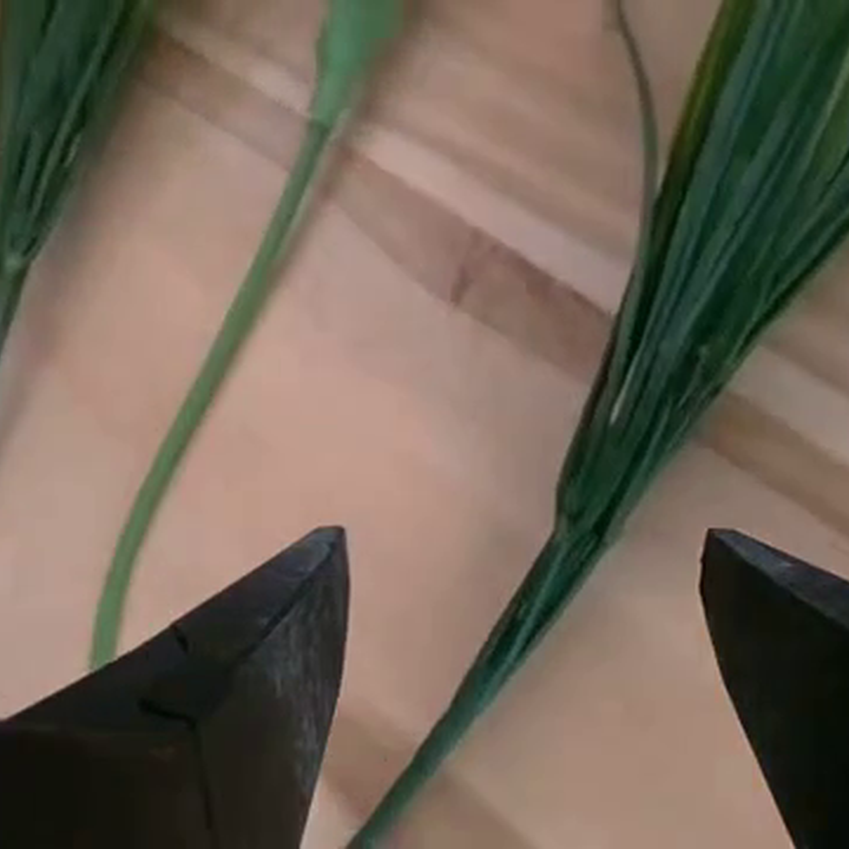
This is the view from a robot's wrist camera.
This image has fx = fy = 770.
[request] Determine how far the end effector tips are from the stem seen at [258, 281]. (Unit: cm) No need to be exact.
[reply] 10
